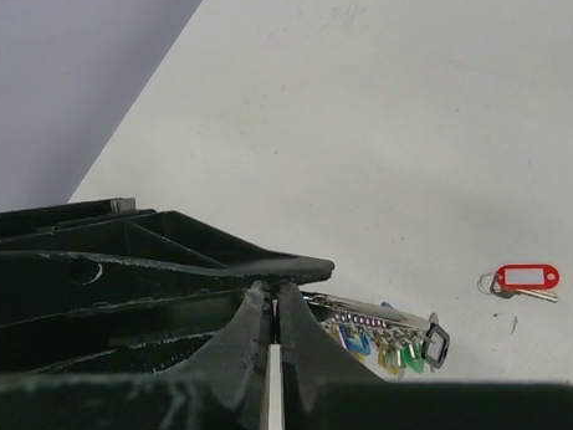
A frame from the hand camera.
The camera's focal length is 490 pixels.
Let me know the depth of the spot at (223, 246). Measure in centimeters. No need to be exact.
About 18 centimeters

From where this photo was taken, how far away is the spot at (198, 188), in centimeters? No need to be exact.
About 63 centimeters

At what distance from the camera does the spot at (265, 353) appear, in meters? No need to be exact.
About 0.09 meters

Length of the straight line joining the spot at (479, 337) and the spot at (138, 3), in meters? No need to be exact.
About 0.68 meters

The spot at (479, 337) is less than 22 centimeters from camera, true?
No

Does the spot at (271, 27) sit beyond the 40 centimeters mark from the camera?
Yes

